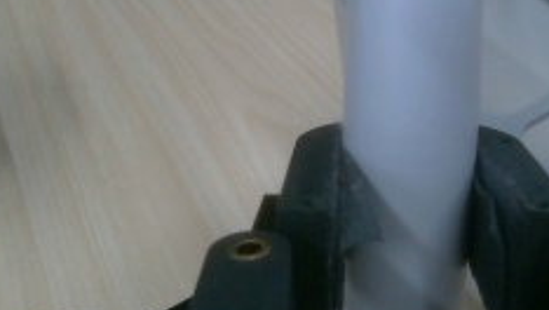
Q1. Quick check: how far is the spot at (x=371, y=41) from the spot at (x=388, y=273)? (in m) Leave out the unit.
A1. 0.040

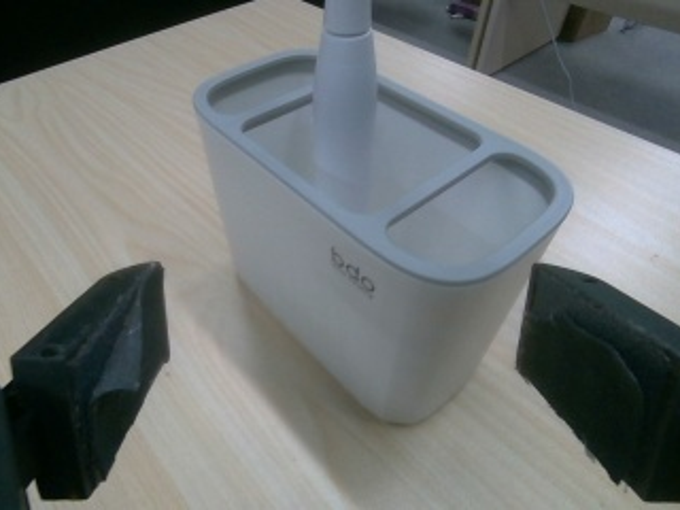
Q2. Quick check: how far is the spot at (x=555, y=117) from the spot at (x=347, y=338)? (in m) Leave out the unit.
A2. 0.309

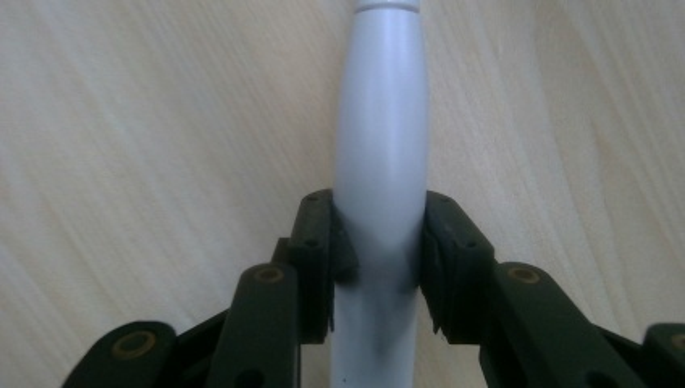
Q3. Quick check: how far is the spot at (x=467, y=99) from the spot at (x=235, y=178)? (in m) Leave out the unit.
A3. 0.086

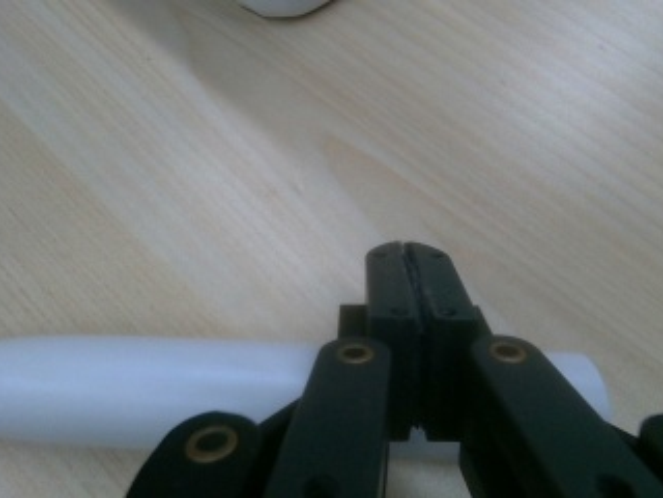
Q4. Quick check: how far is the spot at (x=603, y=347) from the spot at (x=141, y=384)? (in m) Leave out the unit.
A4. 0.121

